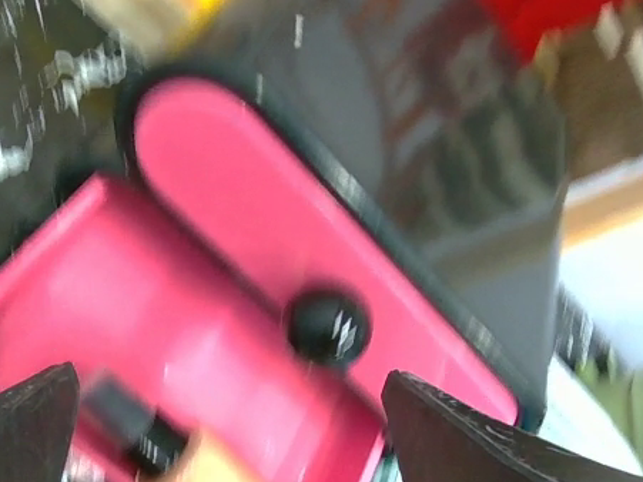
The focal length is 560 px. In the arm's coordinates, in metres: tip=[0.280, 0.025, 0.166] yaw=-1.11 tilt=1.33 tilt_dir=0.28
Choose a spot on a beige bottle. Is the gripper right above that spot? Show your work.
Beige bottle: pixel (193, 472)
Spot straight below the gripper: (127, 421)
Gap right in the image ≈ 0.024 m
Gap up in the image ≈ -0.016 m
Image right, in the arm's axes = (cos(yaw), sin(yaw)) = (cos(-1.11), sin(-1.11)) = (0.445, -0.896)
Image up, in the arm's axes = (-sin(yaw), cos(yaw)) = (0.896, 0.445)
Move = gap right · image right + gap up · image up = 0.024 · (0.445, -0.896) + (-0.016) · (0.896, 0.445) = (-0.004, -0.029) m
Goal = tip + move = (0.280, 0.025) + (-0.004, -0.029) = (0.276, -0.004) m
Distance to move = √((-0.004)² + (-0.029)²) = 0.029 m
Lined up (within 0.02 m)? 0.029 ≥ 0.02, so no
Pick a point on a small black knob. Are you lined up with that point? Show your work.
Small black knob: pixel (330, 330)
Spot straight below the gripper: (127, 421)
Gap right in the image ≈ 0.037 m
Gap up in the image ≈ 0.024 m
Image right, in the arm's axes = (cos(yaw), sin(yaw)) = (cos(-1.11), sin(-1.11)) = (0.445, -0.896)
Image up, in the arm's axes = (-sin(yaw), cos(yaw)) = (0.896, 0.445)
Move = gap right · image right + gap up · image up = 0.037 · (0.445, -0.896) + 0.024 · (0.896, 0.445) = (0.038, -0.022) m
Goal = tip + move = (0.280, 0.025) + (0.038, -0.022) = (0.318, 0.003) m
Distance to move = √(0.038² + (-0.022)²) = 0.044 m
Lined up (within 0.02 m)? 0.044 ≥ 0.02, so no
